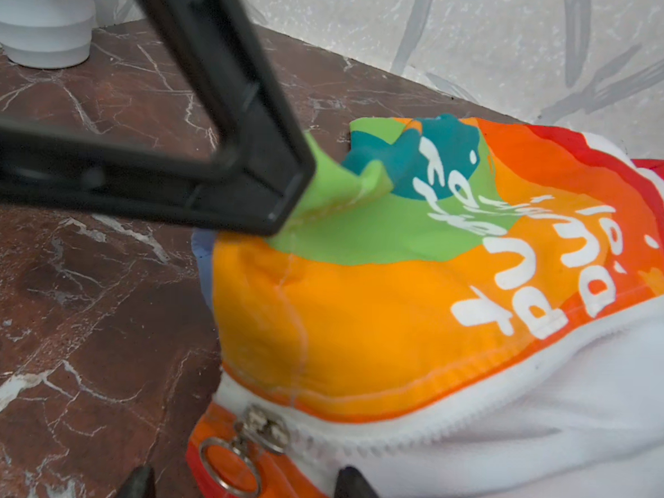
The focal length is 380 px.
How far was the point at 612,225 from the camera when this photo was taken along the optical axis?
232mm

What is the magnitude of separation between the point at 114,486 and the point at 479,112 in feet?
1.807

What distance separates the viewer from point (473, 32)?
0.576 m

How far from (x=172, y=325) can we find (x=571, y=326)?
18.2cm

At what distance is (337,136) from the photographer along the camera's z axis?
0.414m

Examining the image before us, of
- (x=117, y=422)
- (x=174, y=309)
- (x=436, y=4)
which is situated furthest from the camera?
(x=436, y=4)

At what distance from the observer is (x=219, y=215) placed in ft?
0.190

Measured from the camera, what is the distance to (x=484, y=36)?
1.881ft

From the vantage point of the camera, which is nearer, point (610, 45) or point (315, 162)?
point (315, 162)

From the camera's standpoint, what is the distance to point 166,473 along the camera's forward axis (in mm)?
148

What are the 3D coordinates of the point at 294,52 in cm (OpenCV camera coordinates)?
(-6.1, -27.1, 57.7)

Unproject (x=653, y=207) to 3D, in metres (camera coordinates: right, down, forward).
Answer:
(0.197, -0.023, 0.302)

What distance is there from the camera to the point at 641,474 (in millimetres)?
170

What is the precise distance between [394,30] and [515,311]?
555mm

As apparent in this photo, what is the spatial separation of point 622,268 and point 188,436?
0.718 ft

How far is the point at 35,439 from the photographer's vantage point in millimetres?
138

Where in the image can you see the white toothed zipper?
(357, 443)

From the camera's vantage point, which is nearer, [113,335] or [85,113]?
[113,335]
